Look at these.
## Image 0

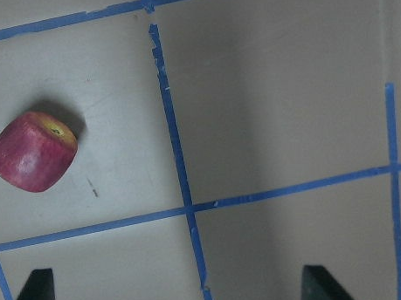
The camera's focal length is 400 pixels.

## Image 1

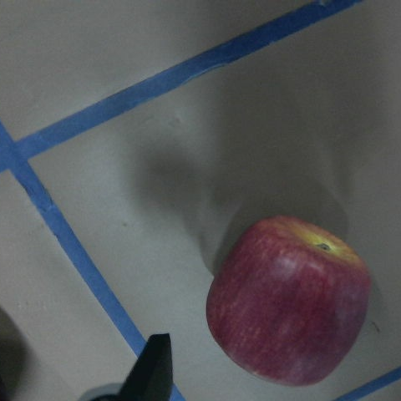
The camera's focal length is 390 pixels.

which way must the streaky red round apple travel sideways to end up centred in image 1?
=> left
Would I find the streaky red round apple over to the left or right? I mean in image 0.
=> left
